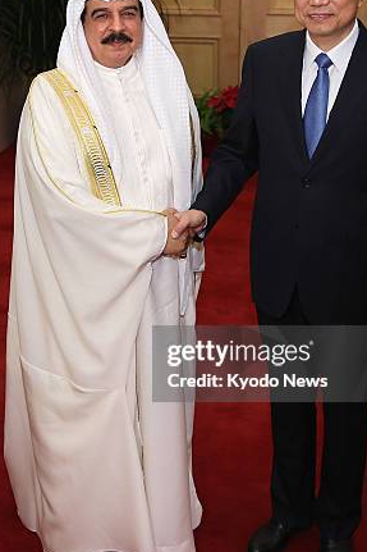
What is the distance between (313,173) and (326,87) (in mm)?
202

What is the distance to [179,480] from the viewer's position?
8.83 feet

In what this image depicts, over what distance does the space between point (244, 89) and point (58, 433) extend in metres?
0.97

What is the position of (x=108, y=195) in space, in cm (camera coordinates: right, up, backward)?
(-18, 19, -250)

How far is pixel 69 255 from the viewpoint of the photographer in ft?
8.18

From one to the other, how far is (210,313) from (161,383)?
1943mm

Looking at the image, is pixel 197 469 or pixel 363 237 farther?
pixel 197 469

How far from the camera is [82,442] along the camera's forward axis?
2.64m

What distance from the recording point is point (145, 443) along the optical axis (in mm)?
2643

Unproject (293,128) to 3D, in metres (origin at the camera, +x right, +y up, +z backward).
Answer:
(0.26, 0.34, -2.47)

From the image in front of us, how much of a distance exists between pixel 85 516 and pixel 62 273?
65 centimetres

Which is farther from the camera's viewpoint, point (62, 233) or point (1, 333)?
point (1, 333)

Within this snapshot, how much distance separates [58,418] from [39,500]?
281 millimetres

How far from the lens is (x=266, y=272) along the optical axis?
2587mm

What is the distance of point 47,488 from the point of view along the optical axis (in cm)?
272

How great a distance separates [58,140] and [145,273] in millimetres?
370

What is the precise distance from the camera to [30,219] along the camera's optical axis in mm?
2535

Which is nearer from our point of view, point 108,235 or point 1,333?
point 108,235

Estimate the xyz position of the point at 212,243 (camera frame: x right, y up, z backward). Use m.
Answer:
(0.15, 0.17, -5.51)

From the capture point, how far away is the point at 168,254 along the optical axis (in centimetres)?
250

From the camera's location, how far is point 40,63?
6950 mm

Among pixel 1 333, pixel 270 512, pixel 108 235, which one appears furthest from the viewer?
pixel 1 333

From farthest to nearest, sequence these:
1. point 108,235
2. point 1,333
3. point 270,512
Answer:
point 1,333
point 270,512
point 108,235
